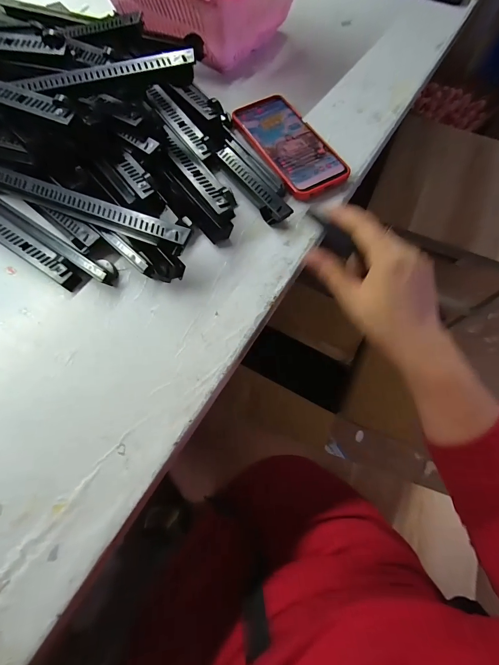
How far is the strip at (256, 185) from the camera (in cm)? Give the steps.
Opposite edges: (217, 153), (284, 220)
True size parallel to the image plane ≈ 11.0 cm
Apparent size = √((284 − 217)² + (220 − 153)²) = 95 px
Focal length ≈ 320 px
Depth = focal length × true size ÷ apparent size = 320 × 11.0 ÷ 95 = 37.1 cm
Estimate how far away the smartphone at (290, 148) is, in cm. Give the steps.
Opposite edges: (255, 102), (328, 190)
True size parallel to the image plane ≈ 14.2 cm
Apparent size = √((328 − 255)² + (190 − 102)²) = 114 px
Depth = focal length × true size ÷ apparent size = 320 × 14.2 ÷ 114 = 39.9 cm
